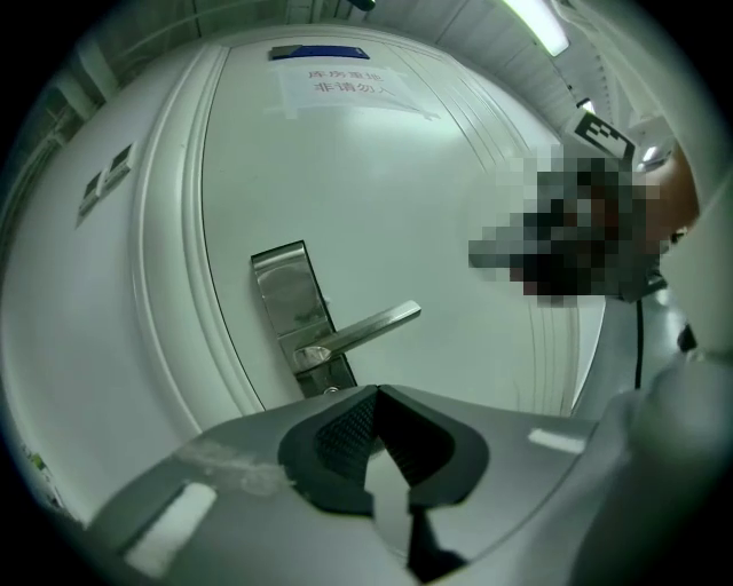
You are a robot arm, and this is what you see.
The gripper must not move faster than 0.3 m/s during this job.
What's the range from the camera to the lock plate near column 286, row 305?
=> 7.3 inches
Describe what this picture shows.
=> A fisheye view from above a gripper facing a closed white door with a silver lever handle and a paper sign, with a blurred-out area on the right.
What's the distance from my viewpoint to the point at column 329, row 199?
=> 8.4 inches
How far is the point at column 392, row 346 from where the picture was taken?
=> 9.3 inches
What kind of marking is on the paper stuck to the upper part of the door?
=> Reddish Chinese characters
How far apart are the lock plate near column 286, row 305 and the point at column 475, row 210 in real space, point to point?
=> 14.9 inches
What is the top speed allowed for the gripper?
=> The gripper may move at up to 0.3 m/s.
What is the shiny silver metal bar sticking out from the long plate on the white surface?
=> A door handle
